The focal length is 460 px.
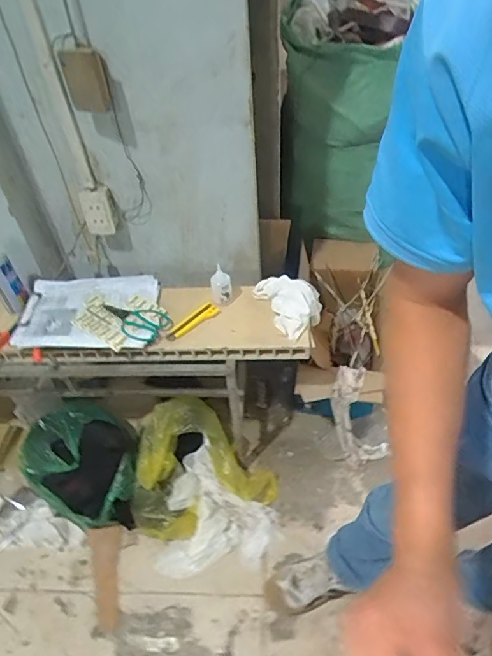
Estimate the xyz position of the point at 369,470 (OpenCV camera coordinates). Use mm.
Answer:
(360, 414, 1347)

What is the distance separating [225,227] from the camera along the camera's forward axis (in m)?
1.22

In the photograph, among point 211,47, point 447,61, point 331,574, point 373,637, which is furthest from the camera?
point 331,574

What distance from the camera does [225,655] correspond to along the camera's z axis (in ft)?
3.49

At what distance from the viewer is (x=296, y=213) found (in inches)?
62.17

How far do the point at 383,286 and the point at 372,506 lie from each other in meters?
0.76

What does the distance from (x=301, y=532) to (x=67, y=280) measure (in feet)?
2.98

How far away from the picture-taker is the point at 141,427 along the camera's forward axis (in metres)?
1.31

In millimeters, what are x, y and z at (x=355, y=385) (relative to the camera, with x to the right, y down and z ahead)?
(288, 150, 1220)

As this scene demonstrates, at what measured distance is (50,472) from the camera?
1.27 meters

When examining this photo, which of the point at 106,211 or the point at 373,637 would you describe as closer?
the point at 373,637

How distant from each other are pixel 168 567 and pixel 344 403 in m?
0.61

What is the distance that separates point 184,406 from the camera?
1288mm

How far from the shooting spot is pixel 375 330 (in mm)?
1406

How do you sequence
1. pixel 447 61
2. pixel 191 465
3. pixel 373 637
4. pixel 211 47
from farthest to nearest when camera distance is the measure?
pixel 191 465, pixel 211 47, pixel 373 637, pixel 447 61

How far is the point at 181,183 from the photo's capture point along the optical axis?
1.13m

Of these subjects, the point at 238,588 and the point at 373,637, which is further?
the point at 238,588

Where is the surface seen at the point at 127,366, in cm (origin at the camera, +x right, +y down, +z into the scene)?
(-27.7, 9.0, 108.2)

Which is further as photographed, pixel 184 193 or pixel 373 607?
pixel 184 193

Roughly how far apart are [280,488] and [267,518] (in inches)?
3.66

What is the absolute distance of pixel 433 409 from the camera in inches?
16.36

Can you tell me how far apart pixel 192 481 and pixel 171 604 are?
290 millimetres

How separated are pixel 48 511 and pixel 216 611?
0.53 meters
